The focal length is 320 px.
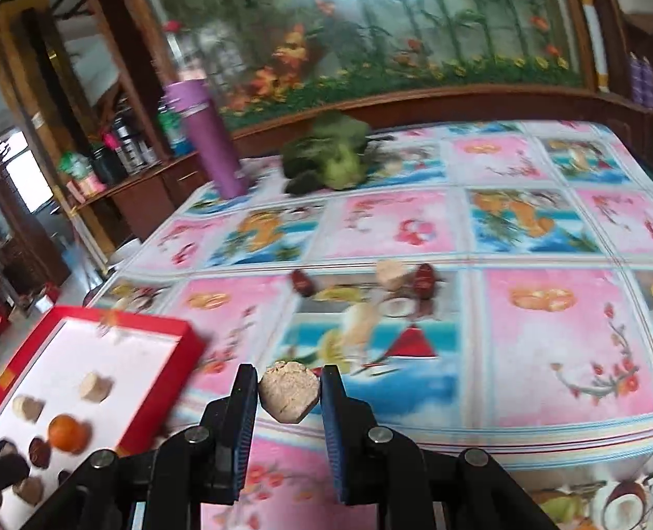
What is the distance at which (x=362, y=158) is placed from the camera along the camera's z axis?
15.81 inches

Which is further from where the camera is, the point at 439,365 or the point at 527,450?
the point at 439,365

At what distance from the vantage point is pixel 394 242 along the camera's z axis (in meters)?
0.28

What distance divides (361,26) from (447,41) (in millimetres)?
337

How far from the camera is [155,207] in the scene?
4.691 ft

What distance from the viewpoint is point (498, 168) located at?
0.36 meters

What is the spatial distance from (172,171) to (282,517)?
59.41 inches

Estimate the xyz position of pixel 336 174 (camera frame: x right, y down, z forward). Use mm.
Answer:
(14, -112, 385)

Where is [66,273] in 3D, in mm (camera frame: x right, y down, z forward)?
(-2928, 33, 2755)

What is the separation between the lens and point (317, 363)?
0.656 feet

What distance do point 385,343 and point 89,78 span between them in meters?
4.74

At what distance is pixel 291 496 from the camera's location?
0.13m

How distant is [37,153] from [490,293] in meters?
2.52

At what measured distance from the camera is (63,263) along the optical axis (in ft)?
9.00

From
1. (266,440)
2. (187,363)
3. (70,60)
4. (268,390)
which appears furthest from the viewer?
(70,60)

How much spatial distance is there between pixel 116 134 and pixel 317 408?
6.321ft

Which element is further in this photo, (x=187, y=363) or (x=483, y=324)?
(x=187, y=363)

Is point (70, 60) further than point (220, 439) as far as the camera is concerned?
Yes

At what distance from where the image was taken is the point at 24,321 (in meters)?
2.27

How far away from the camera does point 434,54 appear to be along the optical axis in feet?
3.27

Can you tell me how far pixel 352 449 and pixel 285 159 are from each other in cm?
35.4

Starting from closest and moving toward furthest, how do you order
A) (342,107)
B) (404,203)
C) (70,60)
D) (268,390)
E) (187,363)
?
(268,390) < (187,363) < (404,203) < (342,107) < (70,60)

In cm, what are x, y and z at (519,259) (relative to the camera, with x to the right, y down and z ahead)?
(15.6, -0.7, 22.4)
